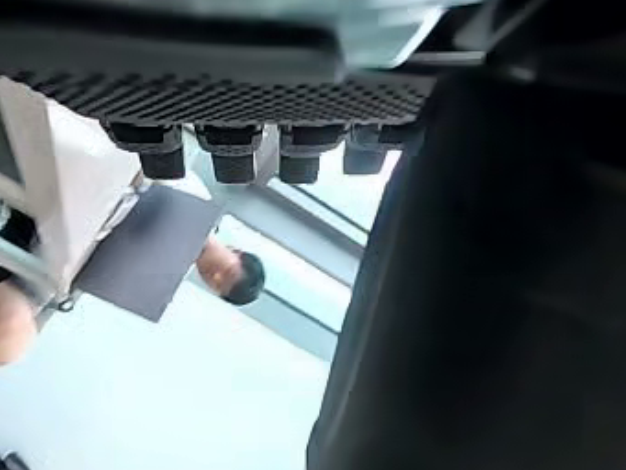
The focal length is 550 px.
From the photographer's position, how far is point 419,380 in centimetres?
6.2

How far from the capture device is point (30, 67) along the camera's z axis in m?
0.056

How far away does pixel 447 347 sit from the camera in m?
0.060

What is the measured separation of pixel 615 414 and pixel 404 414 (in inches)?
0.82

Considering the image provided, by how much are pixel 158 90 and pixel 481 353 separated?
0.159 feet

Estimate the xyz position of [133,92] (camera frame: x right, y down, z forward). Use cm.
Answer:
(-2.3, -1.8, 6.9)

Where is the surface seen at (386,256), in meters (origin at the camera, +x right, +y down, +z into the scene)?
(0.009, 0.003, 0.066)

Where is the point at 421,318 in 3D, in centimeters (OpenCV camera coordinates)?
(1.2, 0.9, 6.1)

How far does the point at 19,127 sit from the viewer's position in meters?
0.375

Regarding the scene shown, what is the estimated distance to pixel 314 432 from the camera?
8.8 centimetres

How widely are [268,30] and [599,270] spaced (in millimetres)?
38

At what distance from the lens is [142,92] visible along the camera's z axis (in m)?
0.069

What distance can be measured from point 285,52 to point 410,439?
44mm

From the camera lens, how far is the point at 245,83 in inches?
2.41

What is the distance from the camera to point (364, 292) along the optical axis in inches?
2.96

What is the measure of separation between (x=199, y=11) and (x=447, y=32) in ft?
0.075

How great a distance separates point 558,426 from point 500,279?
1.7cm

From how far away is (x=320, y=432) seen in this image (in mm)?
83
